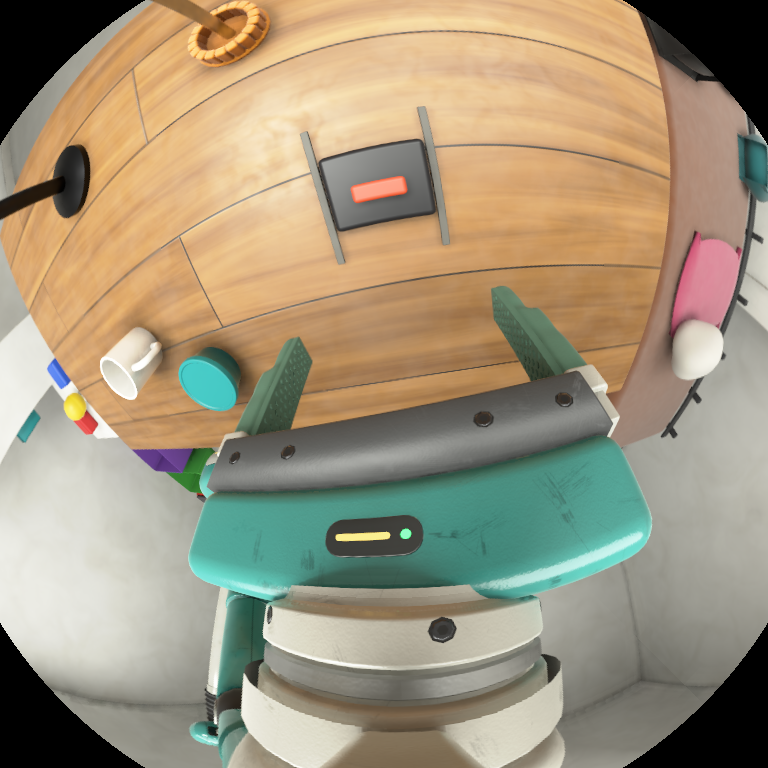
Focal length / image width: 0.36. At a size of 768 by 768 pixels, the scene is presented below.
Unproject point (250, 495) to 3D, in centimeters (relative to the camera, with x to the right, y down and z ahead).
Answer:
(-3.4, 2.9, 6.1)

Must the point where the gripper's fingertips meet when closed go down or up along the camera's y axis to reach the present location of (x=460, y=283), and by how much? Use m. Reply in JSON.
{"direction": "up", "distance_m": 0.080}

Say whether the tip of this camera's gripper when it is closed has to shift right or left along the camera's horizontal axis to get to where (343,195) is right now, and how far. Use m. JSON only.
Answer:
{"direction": "left", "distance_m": 0.044}

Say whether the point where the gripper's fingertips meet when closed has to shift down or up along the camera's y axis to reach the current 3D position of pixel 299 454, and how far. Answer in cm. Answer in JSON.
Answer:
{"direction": "down", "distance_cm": 5.1}

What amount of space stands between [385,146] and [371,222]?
0.256 ft

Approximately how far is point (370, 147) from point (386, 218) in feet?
0.241

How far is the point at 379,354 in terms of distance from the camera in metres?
0.352

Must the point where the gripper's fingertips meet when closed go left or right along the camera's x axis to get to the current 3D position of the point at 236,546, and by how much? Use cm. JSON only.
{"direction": "left", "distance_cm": 4.1}

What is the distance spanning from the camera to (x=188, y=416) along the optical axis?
44.9cm

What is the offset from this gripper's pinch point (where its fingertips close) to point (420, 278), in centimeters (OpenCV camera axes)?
(3.4, -8.3, 13.3)

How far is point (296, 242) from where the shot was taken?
25.2 centimetres

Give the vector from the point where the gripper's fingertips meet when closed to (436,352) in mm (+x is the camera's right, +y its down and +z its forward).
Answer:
(62, -8, 200)

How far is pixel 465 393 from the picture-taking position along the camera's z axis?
1.309ft

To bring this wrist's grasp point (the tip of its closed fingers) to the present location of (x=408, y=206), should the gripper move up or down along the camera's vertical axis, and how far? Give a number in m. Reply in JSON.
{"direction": "up", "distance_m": 0.134}

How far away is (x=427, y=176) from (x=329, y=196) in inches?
3.66

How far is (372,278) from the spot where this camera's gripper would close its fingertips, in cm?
15.8

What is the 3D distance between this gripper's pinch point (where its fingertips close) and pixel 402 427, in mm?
95

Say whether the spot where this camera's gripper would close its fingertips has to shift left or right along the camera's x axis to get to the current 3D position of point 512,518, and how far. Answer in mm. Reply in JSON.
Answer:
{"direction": "right", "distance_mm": 16}

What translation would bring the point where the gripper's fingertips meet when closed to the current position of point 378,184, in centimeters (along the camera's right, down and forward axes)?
(-1.1, -14.3, 4.7)

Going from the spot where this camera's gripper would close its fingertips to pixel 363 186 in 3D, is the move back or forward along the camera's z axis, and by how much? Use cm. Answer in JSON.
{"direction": "forward", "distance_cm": 4.8}
